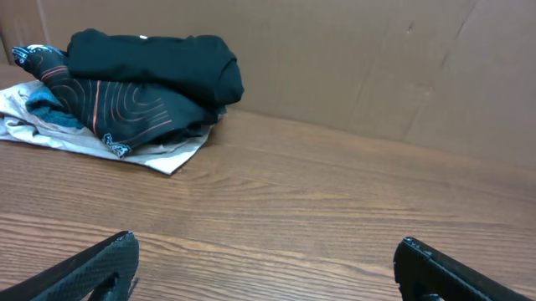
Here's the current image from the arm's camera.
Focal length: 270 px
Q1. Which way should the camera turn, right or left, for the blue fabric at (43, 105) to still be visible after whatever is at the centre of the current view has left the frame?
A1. left

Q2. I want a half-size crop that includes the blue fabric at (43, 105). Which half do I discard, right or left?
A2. right

